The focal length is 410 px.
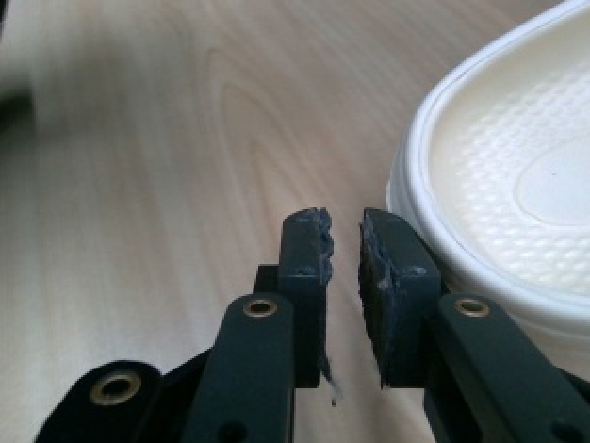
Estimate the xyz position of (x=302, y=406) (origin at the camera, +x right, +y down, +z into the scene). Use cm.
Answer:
(0.2, 5.5, 12.2)

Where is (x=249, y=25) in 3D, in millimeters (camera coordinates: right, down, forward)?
(-23, -99, 207)

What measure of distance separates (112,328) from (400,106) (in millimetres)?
138

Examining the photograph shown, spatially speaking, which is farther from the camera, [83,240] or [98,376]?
[83,240]

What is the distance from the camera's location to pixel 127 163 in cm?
18.4

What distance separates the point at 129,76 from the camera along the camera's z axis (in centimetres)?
21.1

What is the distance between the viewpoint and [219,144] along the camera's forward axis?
0.176 meters

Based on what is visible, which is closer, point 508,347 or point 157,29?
point 508,347

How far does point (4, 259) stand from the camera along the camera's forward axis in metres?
0.176

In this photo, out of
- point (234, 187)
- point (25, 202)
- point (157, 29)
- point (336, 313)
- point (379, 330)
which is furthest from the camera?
point (157, 29)

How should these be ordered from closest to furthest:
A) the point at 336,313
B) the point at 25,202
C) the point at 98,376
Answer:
the point at 98,376 < the point at 336,313 < the point at 25,202

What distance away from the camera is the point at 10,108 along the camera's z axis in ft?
0.729

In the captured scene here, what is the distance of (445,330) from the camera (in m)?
0.067

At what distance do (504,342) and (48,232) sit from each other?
17.9 centimetres

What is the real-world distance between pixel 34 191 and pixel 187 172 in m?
0.076

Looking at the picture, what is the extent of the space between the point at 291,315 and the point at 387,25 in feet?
0.534

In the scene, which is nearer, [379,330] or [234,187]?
[379,330]

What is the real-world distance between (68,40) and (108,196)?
122mm

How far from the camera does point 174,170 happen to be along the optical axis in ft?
0.575

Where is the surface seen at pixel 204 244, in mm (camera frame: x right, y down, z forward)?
(-34, 9, 156)

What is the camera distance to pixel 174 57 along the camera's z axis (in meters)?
0.210

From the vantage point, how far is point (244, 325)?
0.068 meters

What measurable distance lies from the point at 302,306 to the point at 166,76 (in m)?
0.166
